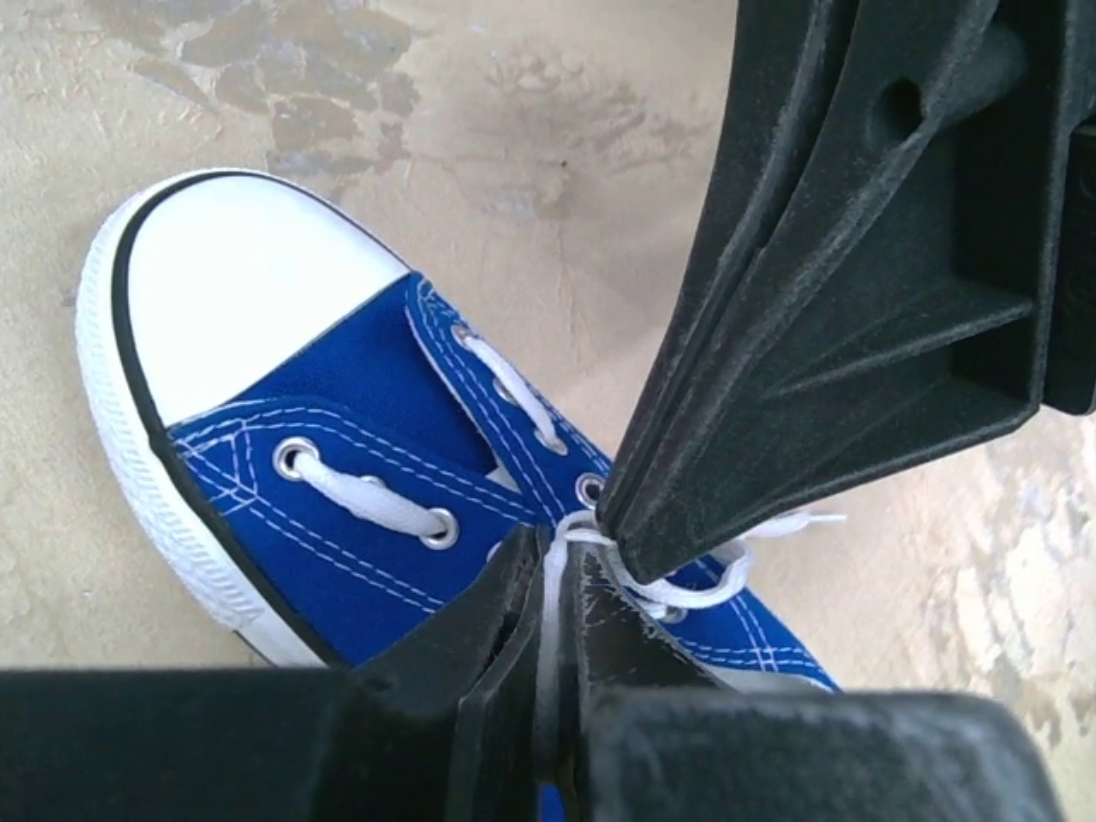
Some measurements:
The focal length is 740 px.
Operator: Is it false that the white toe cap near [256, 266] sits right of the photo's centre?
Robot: yes
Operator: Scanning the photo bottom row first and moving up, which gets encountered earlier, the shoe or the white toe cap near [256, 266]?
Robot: the shoe
